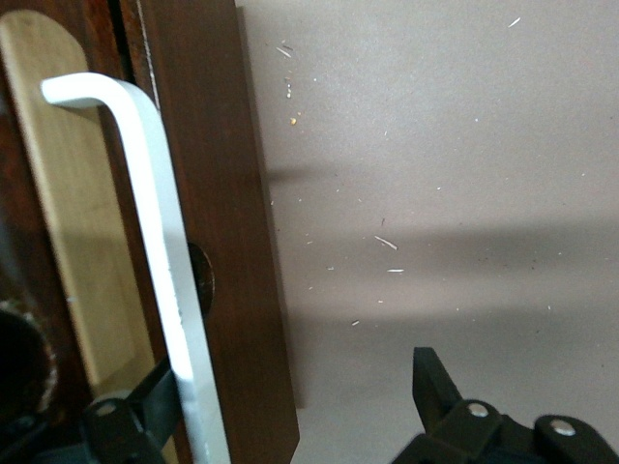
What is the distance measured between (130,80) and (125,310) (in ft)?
0.305

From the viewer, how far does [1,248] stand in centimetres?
10.4

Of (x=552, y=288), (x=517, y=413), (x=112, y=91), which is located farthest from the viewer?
(x=517, y=413)

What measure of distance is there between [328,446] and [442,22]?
1.050 feet

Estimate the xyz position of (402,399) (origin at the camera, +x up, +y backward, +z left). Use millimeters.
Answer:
(-124, -282, -68)

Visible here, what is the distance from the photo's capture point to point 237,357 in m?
0.206

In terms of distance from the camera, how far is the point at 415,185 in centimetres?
24.9

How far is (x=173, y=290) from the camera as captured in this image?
12.3cm

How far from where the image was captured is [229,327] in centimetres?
20.0

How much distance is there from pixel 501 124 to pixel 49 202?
236 millimetres

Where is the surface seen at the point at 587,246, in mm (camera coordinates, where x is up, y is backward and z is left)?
(-7, -231, -171)

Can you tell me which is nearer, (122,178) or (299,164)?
(122,178)

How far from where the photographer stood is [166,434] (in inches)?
4.94

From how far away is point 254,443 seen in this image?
21.7 centimetres

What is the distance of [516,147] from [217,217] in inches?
7.28

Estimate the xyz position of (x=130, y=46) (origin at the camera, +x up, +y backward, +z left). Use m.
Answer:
(0.077, -0.151, 0.074)

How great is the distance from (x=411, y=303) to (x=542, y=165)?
12.1 cm

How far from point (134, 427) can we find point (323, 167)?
7.80 inches

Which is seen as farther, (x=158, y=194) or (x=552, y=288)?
(x=552, y=288)

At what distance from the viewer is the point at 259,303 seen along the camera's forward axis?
242mm

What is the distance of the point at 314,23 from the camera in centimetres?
24.4

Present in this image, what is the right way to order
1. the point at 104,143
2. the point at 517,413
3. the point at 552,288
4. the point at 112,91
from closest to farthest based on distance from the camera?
the point at 112,91
the point at 104,143
the point at 552,288
the point at 517,413

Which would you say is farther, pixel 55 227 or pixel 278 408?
pixel 278 408
